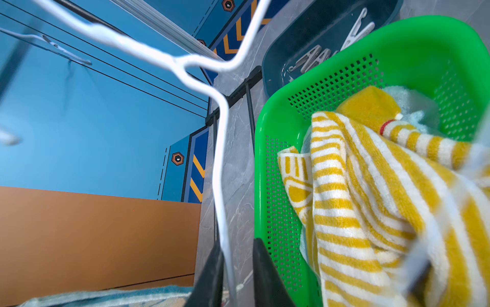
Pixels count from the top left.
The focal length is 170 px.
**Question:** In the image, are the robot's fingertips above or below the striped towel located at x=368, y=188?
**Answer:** The robot's fingertips appear below the striped towel located at x=368, y=188 in the image.

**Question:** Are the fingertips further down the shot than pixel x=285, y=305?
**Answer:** No.

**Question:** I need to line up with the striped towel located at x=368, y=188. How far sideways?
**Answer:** Roughly 12.1 cm right for the striped towel located at x=368, y=188.

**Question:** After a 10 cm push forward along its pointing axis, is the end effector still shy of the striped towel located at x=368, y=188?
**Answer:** no

